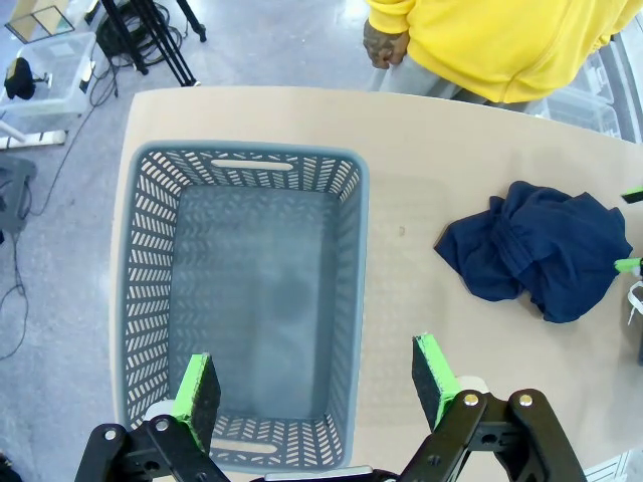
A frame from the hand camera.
the camera and the spot at pixel (465, 265) more than 90 centimeters apart?
Answer: no
So is the spot at pixel (303, 292) further from the camera than 20 centimeters, would you say?
Answer: yes
Need the camera-distance difference: the navy garment near (543, 246) minus the spot at pixel (428, 402).
Answer: about 24.2 centimeters
Distance between the navy garment near (543, 246) and the spot at pixel (37, 163) please
Answer: about 186.8 centimeters
Camera distance of the spot at pixel (238, 35)?
Answer: about 137.3 centimeters
How far away from the viewer does the spot at pixel (37, 163) sit?
Answer: about 129.4 centimeters
Please report the distance between the lens and the spot at pixel (256, 68).
Answer: about 136.2 centimeters
Work out how far the spot at pixel (267, 252) is from the camera's viewpoint.
Answer: about 42.8 centimeters
